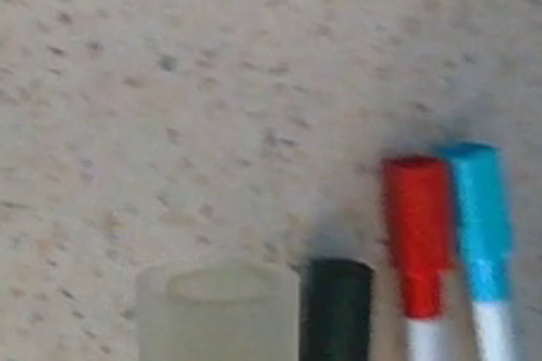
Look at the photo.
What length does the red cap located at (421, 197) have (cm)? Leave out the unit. 3.6
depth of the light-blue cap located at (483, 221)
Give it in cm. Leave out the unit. 20.2
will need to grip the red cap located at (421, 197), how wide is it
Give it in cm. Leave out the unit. 1.4
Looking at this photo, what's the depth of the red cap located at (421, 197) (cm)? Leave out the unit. 19.7
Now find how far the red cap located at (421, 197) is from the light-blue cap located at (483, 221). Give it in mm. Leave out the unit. 16
